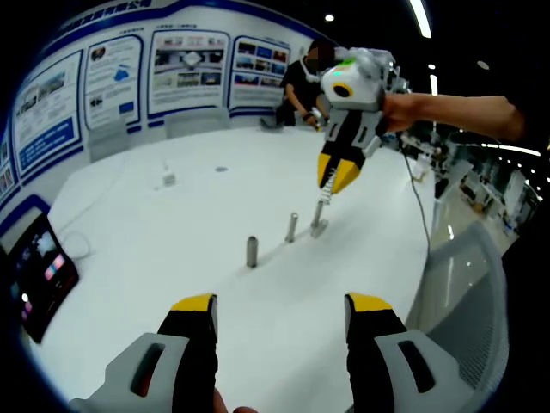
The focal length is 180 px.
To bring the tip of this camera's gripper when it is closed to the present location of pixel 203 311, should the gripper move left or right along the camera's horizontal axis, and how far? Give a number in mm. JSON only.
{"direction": "left", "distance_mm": 41}

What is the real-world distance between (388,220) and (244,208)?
365 mm

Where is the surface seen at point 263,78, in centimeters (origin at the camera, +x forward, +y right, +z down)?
(205.0, -20.0, -182.9)

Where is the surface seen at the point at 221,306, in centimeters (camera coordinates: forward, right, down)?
(20.7, -7.4, 12.5)

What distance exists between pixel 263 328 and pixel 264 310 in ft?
0.086

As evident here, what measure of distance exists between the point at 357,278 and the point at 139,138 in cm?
222.3

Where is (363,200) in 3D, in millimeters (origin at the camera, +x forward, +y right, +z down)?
(483, 244, -28)

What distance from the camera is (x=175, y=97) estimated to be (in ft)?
4.911

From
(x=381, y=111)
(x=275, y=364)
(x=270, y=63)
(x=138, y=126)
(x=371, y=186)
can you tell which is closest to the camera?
(x=275, y=364)

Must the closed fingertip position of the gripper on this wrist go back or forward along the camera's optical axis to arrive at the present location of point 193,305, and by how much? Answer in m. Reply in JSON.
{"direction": "back", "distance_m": 0.037}

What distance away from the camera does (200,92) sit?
165.8cm

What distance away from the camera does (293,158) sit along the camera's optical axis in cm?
69.1

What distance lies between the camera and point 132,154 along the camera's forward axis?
63.2cm

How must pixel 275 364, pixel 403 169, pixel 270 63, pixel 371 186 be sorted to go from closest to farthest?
pixel 275 364 < pixel 371 186 < pixel 403 169 < pixel 270 63

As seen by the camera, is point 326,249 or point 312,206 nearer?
point 326,249

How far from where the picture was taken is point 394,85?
1865 mm

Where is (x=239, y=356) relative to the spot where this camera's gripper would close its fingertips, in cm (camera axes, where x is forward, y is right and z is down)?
(4.0, -4.7, 10.7)

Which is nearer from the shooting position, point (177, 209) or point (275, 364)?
point (275, 364)

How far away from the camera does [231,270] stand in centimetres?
25.7

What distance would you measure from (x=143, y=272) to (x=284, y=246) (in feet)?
0.806

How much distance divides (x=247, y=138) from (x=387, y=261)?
2.760 feet

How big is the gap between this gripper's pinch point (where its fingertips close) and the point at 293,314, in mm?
123

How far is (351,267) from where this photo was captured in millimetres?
285

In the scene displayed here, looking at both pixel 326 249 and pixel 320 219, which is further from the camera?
pixel 320 219

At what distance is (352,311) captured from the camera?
0.082 m

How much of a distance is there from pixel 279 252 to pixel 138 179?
1.619 ft

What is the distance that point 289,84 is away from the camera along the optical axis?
1233 mm
